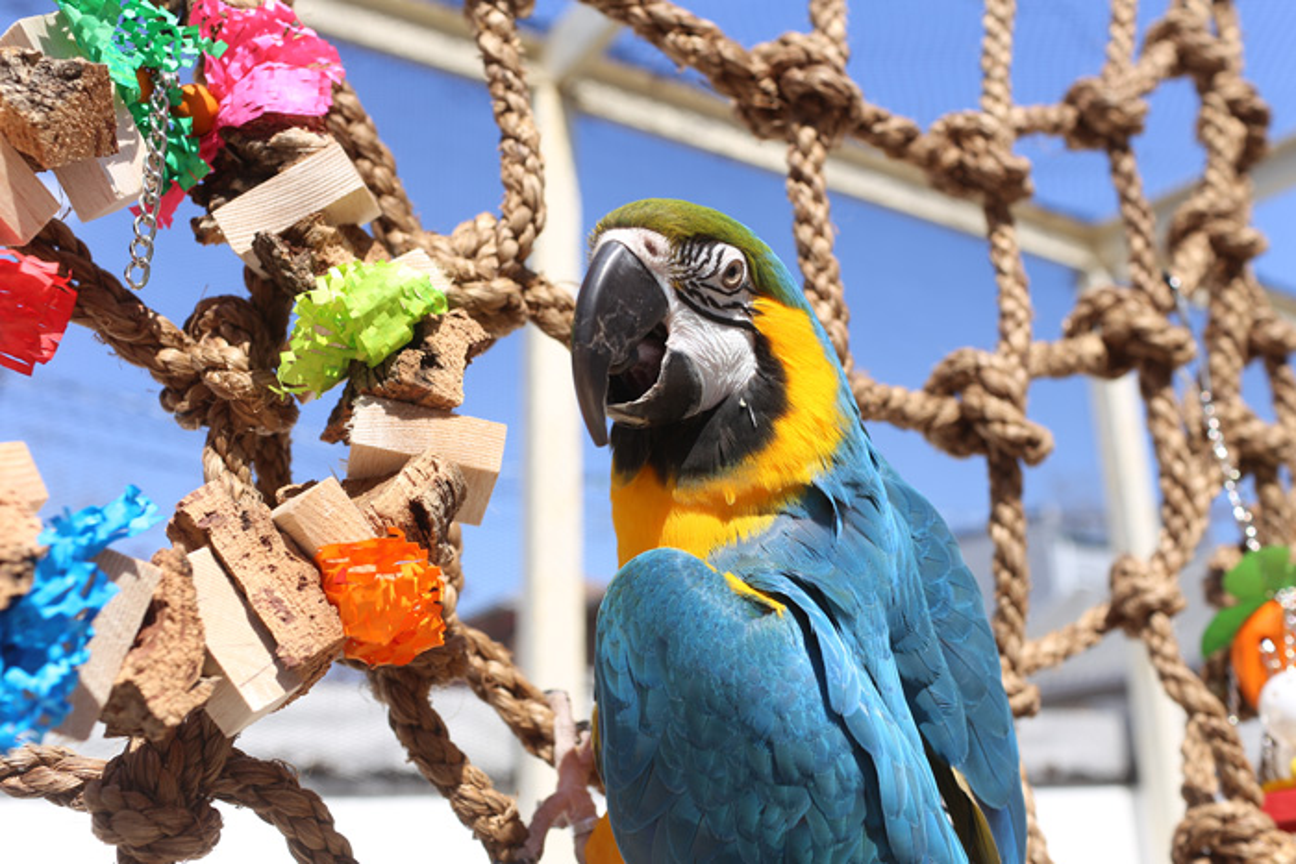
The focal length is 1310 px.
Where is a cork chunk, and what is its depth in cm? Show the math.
Pixel: (265, 576)
Edge pixels: (197, 491), (332, 661)
Span in the image = √((332 - 197)² + (661 - 491)²) = 217 px
True span ≈ 9.2 cm
Distance from the camera = focal length · true span / span in the image = 1310 · 9.2 / 217 = 55.5 cm
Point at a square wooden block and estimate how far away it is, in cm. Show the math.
Pixel: (237, 652)
Edge pixels: (204, 548), (260, 718)
Span in the image = √((260 - 204)² + (718 - 548)²) = 179 px
True span ≈ 7.4 cm
Distance from the camera = focal length · true span / span in the image = 1310 · 7.4 / 179 = 54.2 cm
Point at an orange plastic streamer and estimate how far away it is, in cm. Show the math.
Pixel: (384, 598)
Edge pixels: (352, 543), (417, 655)
Span in the image = √((417 - 352)² + (655 - 543)²) = 129 px
True span ≈ 5.6 cm
Distance from the camera = focal length · true span / span in the image = 1310 · 5.6 / 129 = 56.9 cm
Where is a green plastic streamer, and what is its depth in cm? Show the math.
Pixel: (354, 322)
Edge pixels: (280, 372), (424, 274)
Span in the image = √((424 - 280)² + (372 - 274)²) = 174 px
True span ≈ 8.1 cm
Distance from the camera = focal length · true span / span in the image = 1310 · 8.1 / 174 = 61.0 cm
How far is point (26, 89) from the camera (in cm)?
54.6
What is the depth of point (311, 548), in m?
0.57
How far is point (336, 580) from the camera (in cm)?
56.6
